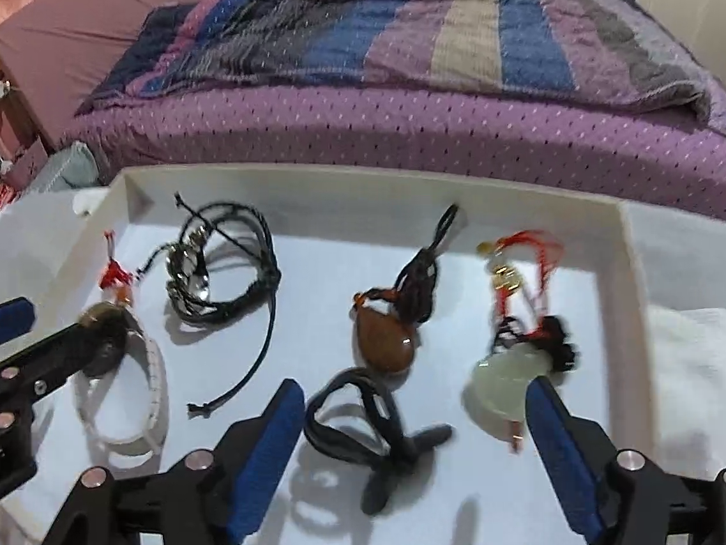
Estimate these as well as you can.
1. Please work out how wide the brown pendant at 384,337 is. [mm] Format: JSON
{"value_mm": 26}
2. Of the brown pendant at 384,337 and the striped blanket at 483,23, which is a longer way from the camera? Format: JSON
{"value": "striped blanket"}
